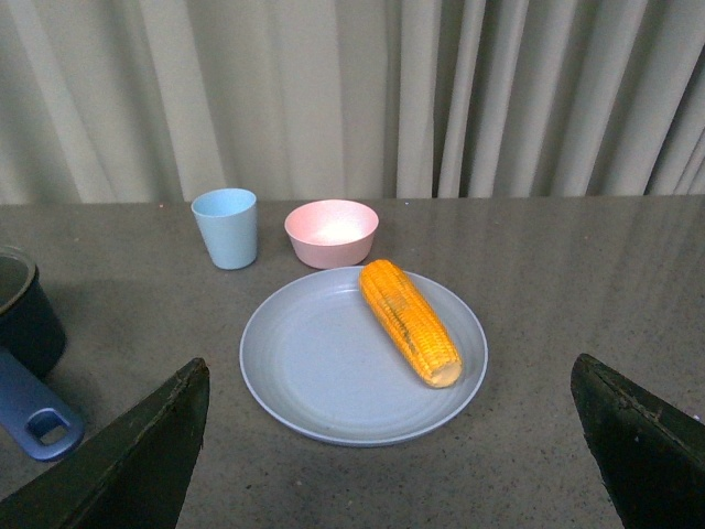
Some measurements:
Query: Name the horizontal side of the gripper, as seen in the picture, where the corn is.
Result: Right
Query: fingertips to the right of the plate at (322, 366)?
Result: Yes
